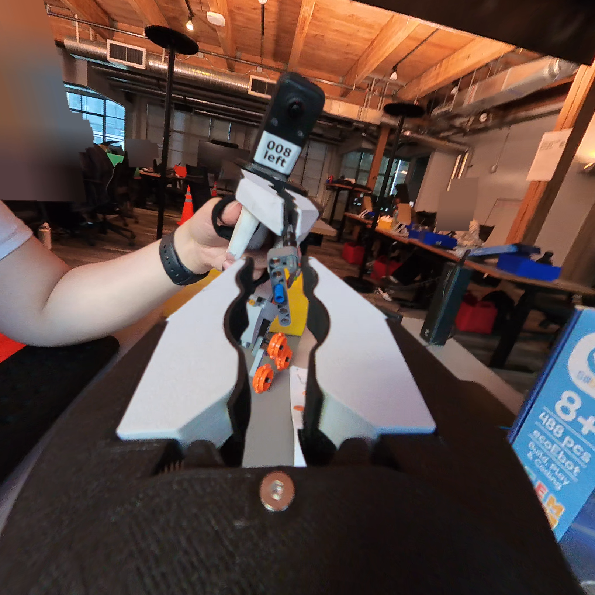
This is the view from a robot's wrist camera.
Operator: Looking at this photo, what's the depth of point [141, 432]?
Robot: 6.3 centimeters
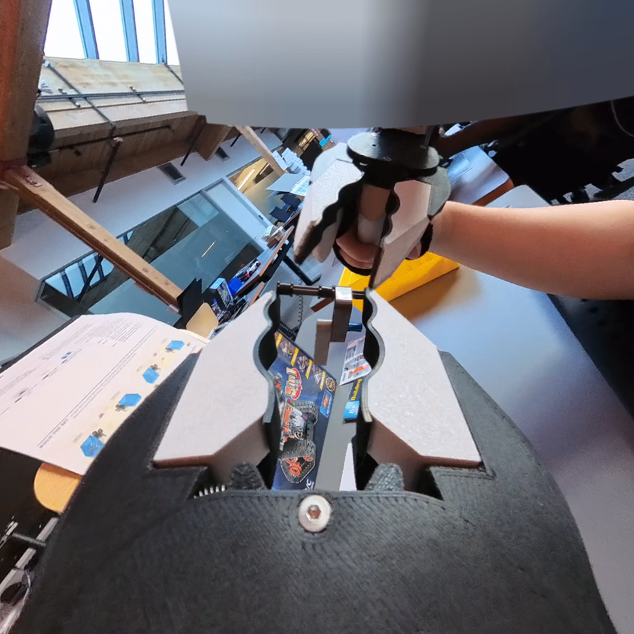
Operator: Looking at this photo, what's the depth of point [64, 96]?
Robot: 324.9 centimeters
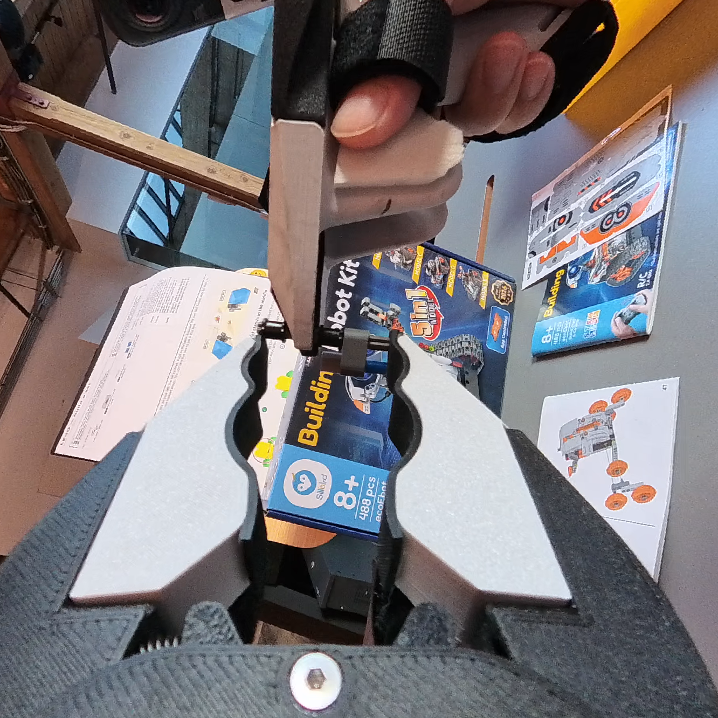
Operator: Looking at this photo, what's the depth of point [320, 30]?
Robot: 12.4 centimeters
